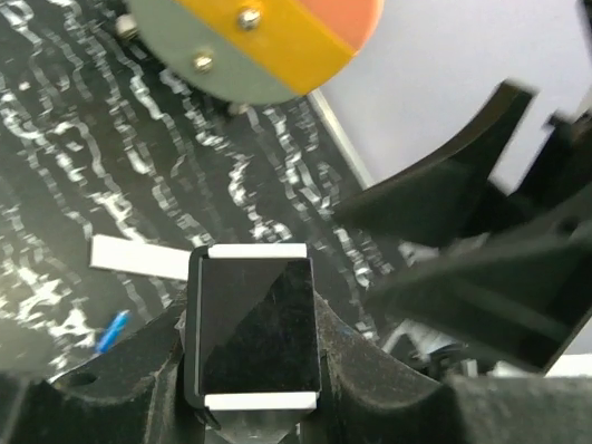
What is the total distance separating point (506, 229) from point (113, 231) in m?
0.326

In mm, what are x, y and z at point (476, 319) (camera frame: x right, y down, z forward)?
(74, 40, 203)

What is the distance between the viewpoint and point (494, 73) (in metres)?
0.672

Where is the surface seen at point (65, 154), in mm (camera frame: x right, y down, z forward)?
(-209, -61, 422)

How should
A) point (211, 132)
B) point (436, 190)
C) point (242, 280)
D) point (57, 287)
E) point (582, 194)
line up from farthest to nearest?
1. point (211, 132)
2. point (57, 287)
3. point (436, 190)
4. point (582, 194)
5. point (242, 280)

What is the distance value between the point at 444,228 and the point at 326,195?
0.401m

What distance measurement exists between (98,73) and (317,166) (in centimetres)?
32.0

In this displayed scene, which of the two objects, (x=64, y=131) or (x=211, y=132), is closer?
(x=64, y=131)

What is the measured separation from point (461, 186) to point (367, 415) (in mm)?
226

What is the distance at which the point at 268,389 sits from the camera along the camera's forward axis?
82 mm

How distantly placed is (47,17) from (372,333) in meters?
0.526

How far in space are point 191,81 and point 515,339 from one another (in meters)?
0.441

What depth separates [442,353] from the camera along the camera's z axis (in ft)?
1.783

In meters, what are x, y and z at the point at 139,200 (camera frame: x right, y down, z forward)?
(-0.153, -0.021, 0.462)

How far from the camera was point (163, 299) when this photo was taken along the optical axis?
441 mm

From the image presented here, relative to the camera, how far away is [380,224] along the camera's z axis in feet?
0.903

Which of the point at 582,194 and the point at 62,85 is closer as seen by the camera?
the point at 582,194

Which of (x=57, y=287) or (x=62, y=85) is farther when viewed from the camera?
(x=62, y=85)

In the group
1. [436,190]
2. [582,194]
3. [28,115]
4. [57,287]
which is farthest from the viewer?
[28,115]

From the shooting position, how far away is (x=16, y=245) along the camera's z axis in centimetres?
36.5

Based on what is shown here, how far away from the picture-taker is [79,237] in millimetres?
405

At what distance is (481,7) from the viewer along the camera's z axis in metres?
0.648

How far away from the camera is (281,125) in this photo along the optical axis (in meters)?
0.664
